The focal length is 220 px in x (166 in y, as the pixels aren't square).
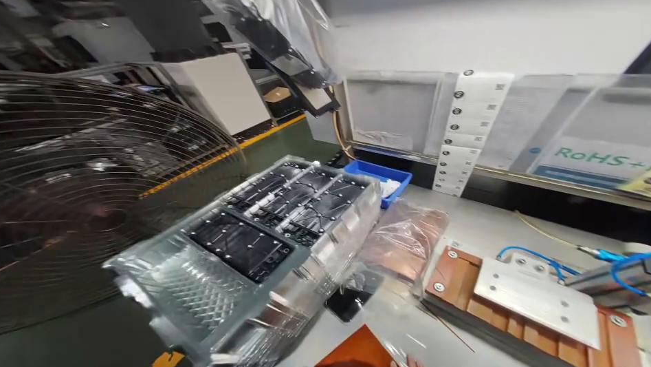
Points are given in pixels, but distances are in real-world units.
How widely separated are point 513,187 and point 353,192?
1385 mm

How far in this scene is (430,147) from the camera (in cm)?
57.8

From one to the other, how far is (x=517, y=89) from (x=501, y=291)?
1.634 feet

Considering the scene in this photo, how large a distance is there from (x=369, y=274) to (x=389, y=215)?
210 mm

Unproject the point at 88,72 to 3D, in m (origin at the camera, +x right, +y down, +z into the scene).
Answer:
(-2.034, -1.284, 2.003)

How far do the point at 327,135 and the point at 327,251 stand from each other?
56.0cm

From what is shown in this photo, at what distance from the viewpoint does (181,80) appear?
1.877 metres

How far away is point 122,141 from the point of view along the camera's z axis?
2.040m

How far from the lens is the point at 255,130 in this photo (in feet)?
9.032

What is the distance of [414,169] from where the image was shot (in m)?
2.073

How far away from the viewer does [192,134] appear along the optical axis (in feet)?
7.306

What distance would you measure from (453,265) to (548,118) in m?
0.440

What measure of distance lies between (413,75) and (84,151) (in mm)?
2757

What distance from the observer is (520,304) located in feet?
1.221

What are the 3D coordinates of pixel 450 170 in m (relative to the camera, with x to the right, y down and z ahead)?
(0.369, -0.051, 0.600)

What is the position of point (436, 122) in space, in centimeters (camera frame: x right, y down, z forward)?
(28.4, -20.4, 51.0)

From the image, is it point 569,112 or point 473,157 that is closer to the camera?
point 569,112

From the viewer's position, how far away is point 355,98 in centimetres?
59.1

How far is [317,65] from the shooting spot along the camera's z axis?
38.7 centimetres
